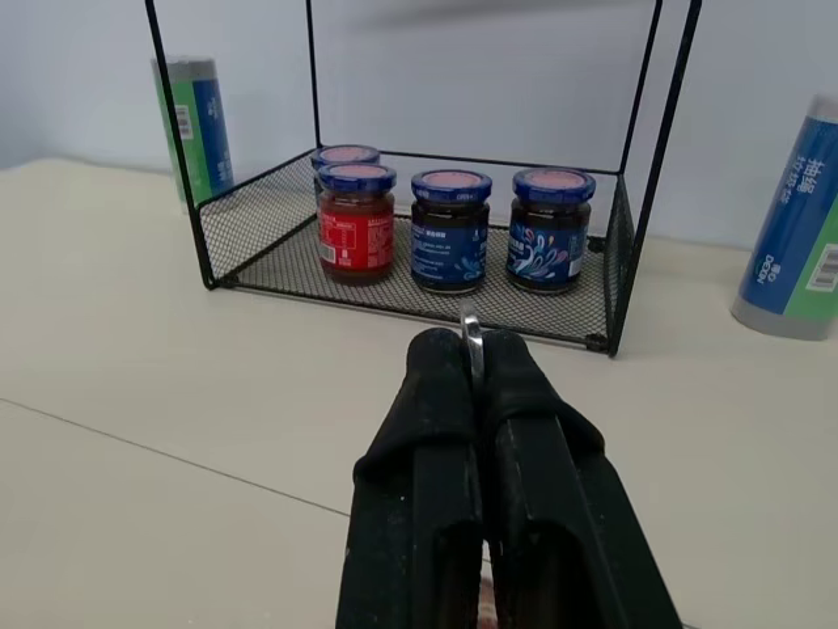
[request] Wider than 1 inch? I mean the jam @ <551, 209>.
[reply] yes
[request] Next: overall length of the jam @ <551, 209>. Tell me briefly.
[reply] I'd say 3.6 inches.
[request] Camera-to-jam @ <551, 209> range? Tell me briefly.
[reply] Around 13.7 inches.
